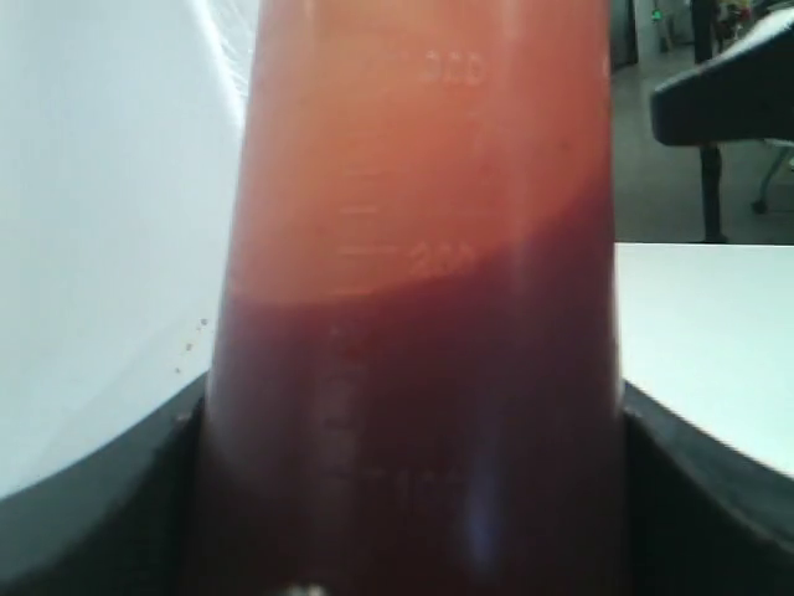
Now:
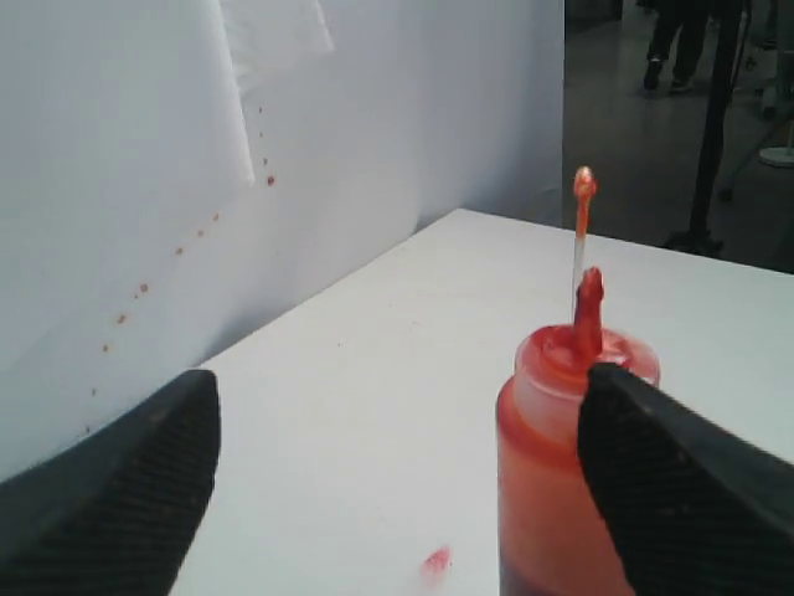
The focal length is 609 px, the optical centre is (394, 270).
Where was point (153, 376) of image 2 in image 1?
hidden
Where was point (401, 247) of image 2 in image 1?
hidden
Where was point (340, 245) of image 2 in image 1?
hidden
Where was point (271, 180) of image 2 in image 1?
hidden
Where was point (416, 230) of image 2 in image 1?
hidden
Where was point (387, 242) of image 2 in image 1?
hidden
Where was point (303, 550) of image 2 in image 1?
hidden
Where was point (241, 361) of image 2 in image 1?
hidden
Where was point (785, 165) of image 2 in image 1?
out of view
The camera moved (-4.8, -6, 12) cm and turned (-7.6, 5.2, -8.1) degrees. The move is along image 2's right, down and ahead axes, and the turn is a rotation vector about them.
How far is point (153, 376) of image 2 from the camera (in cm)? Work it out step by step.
In image 1: hidden, so can't triangulate
Depth by eye: about 51.8 cm
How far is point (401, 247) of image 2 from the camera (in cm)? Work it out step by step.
In image 1: hidden, so can't triangulate
Depth by eye: about 73.3 cm
